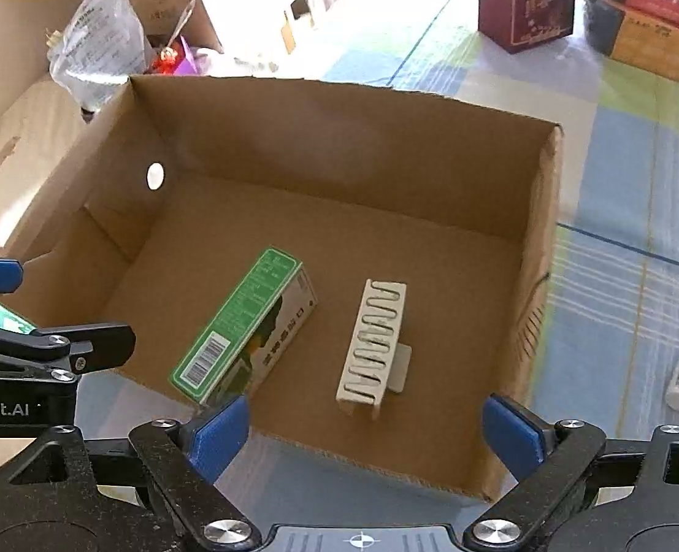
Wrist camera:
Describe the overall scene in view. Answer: An open brown cardboard box sits on a checked cloth in blue, white and pale green, with a small carton and a pale slotted object inside it. Black gripper fingers with blue pads reach in from the bottom of the view. Other boxes and a clear plastic bag are in the background.
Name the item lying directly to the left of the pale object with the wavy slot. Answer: A green and white carton
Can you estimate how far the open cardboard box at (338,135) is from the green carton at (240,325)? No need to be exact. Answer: about 0.15 m
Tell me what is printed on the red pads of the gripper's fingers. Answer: The pads are blue, not red, and show no visible print.
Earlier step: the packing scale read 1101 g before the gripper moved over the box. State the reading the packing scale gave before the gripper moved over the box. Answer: The packing scale read 1101 g.
